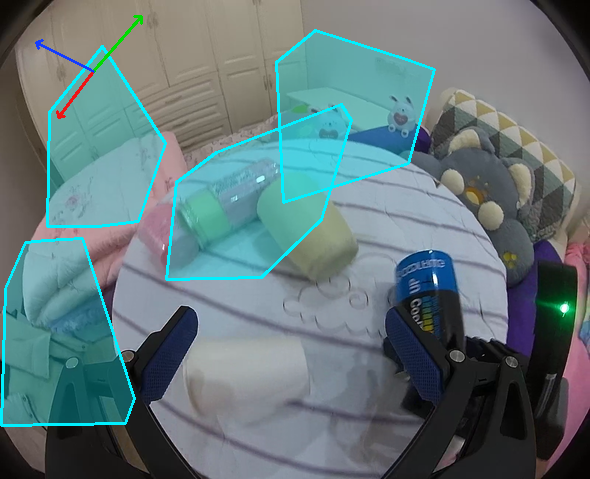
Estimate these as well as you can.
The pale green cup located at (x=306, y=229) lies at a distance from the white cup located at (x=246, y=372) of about 13.5 cm.
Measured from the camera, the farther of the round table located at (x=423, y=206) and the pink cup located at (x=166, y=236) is the round table.
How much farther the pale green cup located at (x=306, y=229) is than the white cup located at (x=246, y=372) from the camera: 7.9 cm.
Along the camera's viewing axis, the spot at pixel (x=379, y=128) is 74.6 cm out.
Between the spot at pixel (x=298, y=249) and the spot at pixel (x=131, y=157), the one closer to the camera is the spot at pixel (x=298, y=249).
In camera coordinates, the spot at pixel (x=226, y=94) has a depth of 151.2 cm.
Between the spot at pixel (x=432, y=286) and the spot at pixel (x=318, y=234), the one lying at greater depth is the spot at pixel (x=318, y=234).
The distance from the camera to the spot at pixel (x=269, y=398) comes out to 13.8 cm.
